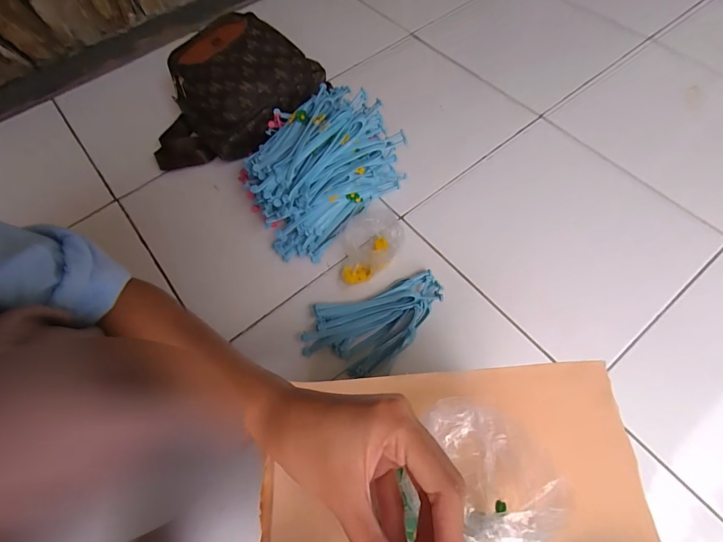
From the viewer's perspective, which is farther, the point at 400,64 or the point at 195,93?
the point at 400,64

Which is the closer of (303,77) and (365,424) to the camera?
(365,424)

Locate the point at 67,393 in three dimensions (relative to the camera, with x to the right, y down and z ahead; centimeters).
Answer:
(-17.1, 7.1, 21.2)

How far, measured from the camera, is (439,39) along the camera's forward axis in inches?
37.09

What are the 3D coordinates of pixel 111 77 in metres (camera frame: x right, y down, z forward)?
(-0.566, -0.440, 0.818)

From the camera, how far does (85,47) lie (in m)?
0.79

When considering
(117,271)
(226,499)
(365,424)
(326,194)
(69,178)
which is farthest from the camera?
(69,178)

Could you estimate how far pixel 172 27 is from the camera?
2.907 ft

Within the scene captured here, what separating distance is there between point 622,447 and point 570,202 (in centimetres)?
62.6

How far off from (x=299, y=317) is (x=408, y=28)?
770 mm

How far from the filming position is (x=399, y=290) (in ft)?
1.96

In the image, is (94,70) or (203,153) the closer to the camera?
(203,153)

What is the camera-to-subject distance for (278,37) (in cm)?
68.2

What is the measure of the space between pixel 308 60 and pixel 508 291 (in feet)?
2.09

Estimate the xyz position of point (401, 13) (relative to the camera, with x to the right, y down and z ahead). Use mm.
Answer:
(107, -689, 992)

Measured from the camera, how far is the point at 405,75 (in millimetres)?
923

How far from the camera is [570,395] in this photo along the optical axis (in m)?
0.31

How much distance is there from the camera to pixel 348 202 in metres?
0.64

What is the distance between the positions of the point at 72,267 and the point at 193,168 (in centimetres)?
52.7

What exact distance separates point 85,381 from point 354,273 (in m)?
0.43

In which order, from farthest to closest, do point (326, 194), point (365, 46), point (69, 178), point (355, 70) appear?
point (365, 46) > point (355, 70) > point (69, 178) > point (326, 194)

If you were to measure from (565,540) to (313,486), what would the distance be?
202 millimetres

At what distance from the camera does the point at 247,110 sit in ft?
2.15
